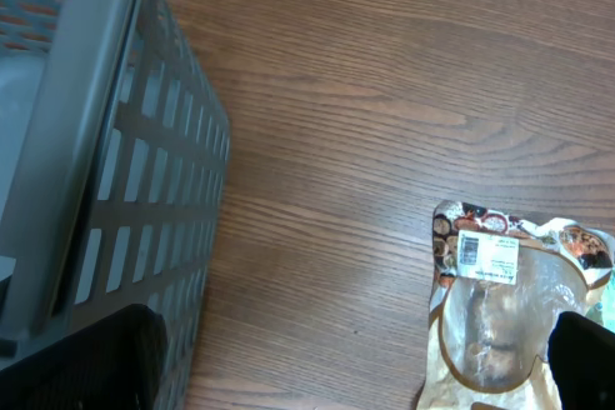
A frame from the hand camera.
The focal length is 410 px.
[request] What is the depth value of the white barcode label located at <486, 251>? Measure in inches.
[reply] 13.4
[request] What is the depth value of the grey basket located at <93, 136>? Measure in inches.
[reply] 3.9
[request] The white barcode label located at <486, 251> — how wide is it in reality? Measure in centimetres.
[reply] 4.8
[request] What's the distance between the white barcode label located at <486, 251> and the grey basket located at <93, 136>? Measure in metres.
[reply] 0.306
